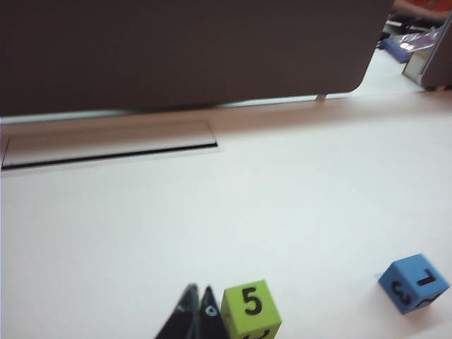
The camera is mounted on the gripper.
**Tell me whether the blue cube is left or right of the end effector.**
right

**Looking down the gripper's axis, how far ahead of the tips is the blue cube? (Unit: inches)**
8

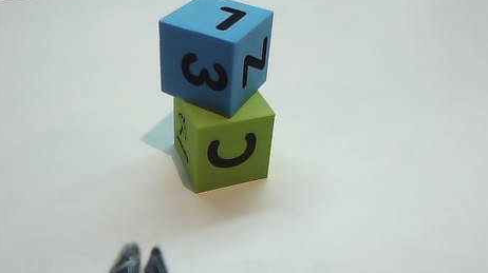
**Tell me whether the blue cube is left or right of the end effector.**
right

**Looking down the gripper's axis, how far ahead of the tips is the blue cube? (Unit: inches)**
7

